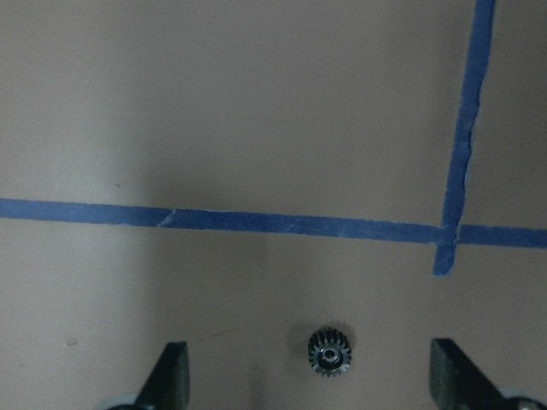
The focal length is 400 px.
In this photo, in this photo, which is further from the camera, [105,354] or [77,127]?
[105,354]

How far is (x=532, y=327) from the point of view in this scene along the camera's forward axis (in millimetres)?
211

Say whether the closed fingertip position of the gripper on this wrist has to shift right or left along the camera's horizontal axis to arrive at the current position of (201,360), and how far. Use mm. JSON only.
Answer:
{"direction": "left", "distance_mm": 54}

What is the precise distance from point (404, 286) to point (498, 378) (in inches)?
3.09

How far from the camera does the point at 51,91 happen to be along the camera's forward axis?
188 millimetres

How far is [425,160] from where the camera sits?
0.192 metres

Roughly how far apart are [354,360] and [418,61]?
0.517 ft

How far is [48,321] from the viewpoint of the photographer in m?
0.216

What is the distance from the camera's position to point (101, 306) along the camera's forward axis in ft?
0.698

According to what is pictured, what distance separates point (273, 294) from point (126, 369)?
0.095m

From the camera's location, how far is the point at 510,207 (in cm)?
19.7

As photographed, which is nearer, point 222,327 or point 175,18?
point 175,18

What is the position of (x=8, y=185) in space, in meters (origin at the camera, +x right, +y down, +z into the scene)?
(-0.136, -0.009, 0.199)

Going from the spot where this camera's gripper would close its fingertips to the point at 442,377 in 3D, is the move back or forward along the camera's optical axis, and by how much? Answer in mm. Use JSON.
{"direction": "back", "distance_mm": 26}

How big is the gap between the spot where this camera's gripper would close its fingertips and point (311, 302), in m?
0.050

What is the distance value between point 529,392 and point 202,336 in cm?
18.5

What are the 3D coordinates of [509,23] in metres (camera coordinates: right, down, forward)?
(0.105, -0.082, 0.178)

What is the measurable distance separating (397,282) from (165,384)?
132 millimetres

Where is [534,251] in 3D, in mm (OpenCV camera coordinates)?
(131, 24, 201)

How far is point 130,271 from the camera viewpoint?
20.8 cm

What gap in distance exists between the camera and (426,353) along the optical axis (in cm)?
21.6

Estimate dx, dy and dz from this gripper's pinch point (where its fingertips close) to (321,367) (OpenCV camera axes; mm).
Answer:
(12, 30, 53)

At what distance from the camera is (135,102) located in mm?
189

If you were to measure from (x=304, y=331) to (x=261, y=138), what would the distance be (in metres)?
0.106
